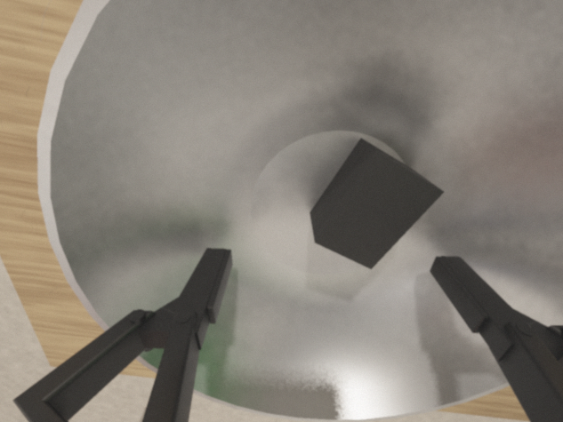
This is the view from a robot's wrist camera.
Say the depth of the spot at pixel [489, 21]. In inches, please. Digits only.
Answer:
2.6
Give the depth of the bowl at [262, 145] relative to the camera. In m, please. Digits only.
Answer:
0.107
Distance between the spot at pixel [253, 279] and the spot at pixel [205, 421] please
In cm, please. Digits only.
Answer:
265.5
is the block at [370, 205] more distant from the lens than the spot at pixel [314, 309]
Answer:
no
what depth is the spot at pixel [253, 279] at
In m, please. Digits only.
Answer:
0.138
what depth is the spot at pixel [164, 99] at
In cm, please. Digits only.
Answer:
7.5
